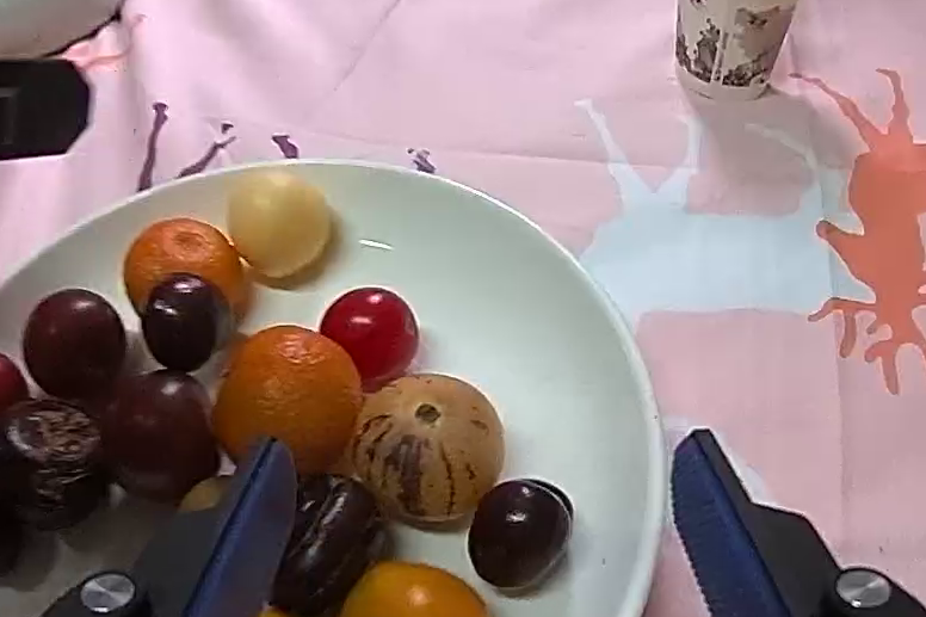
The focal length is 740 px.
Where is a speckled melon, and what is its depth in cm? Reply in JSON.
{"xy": [428, 448], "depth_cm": 18.3}
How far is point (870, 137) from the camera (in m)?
0.316
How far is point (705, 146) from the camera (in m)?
0.327
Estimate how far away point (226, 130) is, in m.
0.365
